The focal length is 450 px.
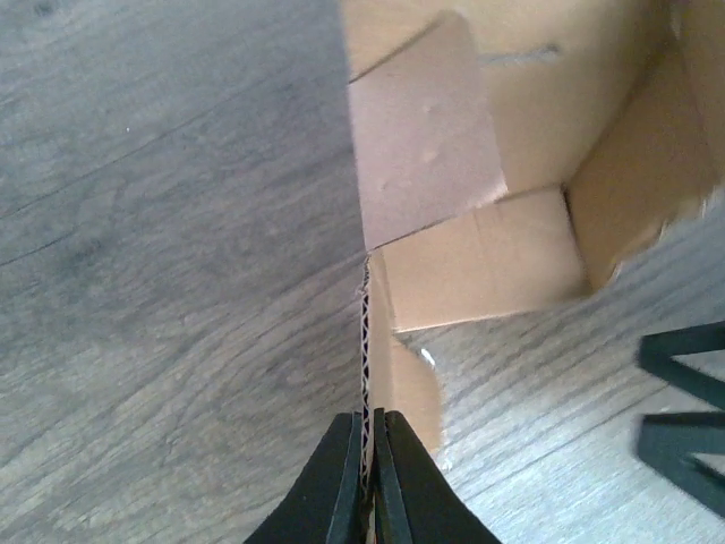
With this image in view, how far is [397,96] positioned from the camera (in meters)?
0.10

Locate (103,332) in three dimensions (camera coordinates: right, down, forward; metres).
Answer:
(-0.165, 0.035, 0.276)

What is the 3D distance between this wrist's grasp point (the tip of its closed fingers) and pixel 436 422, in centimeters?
17.3

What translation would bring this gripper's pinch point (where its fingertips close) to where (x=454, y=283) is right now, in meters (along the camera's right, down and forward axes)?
(0.043, -0.031, 0.124)

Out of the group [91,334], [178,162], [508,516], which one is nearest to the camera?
[508,516]

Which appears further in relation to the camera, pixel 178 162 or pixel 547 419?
pixel 178 162

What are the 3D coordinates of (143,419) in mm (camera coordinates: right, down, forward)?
(-135, 87, 266)

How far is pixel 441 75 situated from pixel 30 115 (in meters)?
0.34

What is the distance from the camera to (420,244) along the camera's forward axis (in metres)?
0.21

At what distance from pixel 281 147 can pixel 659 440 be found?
0.26m

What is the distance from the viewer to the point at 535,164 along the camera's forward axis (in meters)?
0.21

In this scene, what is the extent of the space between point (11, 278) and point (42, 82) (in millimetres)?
140

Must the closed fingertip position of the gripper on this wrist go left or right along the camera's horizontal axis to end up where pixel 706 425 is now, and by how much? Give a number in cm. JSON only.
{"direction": "right", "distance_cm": 10.1}

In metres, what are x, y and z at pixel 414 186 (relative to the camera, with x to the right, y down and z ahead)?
(0.010, -0.019, 0.092)

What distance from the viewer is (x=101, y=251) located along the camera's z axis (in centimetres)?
28.5

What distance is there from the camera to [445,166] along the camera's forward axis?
0.293 ft

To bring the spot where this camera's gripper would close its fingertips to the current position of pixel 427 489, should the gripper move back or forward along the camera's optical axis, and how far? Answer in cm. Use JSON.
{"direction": "back", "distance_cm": 3.5}

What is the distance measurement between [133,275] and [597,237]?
10.65 inches

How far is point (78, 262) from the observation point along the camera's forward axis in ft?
0.93

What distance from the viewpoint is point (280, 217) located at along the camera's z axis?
288 mm

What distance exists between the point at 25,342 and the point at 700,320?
42.1cm

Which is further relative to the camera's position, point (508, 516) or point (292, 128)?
point (292, 128)

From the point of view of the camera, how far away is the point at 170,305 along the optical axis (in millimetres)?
278

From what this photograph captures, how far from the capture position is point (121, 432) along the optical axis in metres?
0.26

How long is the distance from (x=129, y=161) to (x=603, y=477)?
0.36 m

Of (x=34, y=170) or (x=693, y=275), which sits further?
(x=34, y=170)

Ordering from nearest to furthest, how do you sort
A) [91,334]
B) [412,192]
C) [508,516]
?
[412,192]
[508,516]
[91,334]
